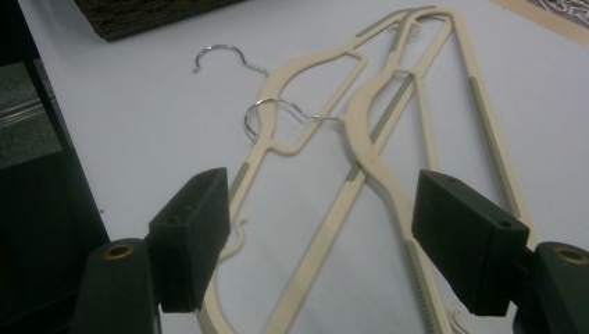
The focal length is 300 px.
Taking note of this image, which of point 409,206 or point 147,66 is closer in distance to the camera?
point 409,206

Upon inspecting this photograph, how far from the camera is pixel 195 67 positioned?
299 millimetres

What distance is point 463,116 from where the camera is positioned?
27.0cm

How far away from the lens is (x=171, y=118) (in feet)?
0.849

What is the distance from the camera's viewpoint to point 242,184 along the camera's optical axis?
0.722 feet

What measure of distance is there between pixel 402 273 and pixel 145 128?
0.225m

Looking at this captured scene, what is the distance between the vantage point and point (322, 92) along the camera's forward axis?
28.3cm

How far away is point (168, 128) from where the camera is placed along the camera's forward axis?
0.252m

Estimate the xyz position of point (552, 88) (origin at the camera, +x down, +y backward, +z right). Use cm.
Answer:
(-7.7, -29.4, 25.3)

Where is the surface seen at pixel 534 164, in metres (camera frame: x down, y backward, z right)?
(-0.002, -0.241, 0.193)

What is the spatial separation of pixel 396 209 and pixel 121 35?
1.076ft

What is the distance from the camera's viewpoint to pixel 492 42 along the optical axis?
0.336 metres

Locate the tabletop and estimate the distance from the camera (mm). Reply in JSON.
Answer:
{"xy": [138, 125], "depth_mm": 253}

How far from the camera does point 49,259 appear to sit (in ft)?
0.807

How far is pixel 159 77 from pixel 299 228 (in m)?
0.203

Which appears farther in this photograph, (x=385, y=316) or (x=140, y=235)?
(x=140, y=235)

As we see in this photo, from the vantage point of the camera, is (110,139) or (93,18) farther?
(93,18)

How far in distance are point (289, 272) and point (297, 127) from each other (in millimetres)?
121

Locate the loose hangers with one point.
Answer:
(360,139)
